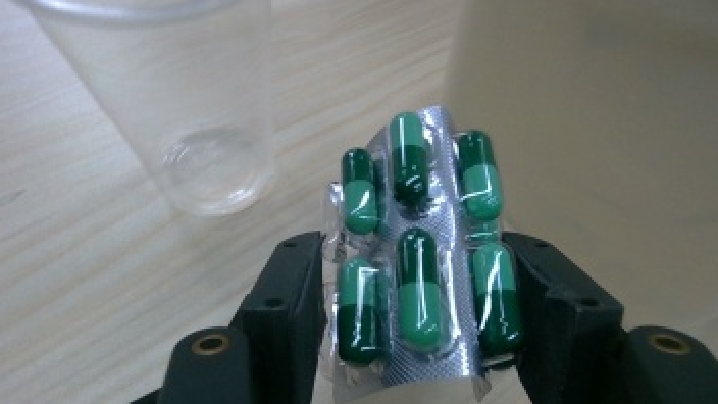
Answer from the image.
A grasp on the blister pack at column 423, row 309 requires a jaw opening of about 3.9 cm.
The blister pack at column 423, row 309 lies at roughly 7.8 cm from the camera.
